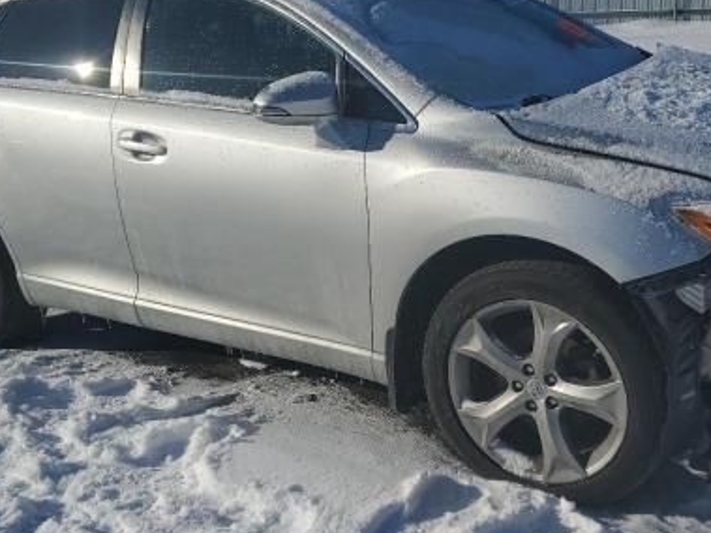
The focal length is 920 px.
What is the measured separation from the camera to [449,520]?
2729 millimetres

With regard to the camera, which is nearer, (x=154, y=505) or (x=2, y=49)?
(x=154, y=505)

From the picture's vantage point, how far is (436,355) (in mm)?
2899

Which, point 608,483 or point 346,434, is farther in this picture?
point 346,434

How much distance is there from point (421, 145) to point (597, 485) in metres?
1.15

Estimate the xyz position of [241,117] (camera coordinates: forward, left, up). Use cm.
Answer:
(324, 40, 53)

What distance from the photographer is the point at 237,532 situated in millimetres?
2741

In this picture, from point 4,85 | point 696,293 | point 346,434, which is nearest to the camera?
point 696,293

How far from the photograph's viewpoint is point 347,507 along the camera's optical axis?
2.84 m

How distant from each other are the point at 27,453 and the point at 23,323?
3.50 feet

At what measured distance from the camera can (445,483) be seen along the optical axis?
2917mm

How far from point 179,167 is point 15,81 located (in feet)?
3.57

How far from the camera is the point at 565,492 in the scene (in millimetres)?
2779

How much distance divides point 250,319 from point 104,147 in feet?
2.90

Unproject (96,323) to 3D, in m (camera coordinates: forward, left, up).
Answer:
(4.53, 1.25, -0.27)

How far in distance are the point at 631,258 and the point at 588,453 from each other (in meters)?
0.64

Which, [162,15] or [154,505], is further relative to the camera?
[162,15]

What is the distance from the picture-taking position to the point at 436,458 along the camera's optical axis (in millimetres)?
3101

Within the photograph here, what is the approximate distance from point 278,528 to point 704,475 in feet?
4.12

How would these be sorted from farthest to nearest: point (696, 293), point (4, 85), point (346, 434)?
point (4, 85), point (346, 434), point (696, 293)

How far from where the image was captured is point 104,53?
12.0 ft

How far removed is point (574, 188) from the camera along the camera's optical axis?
2610 mm

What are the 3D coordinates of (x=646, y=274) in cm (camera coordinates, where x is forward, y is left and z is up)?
(250, -80, -2)
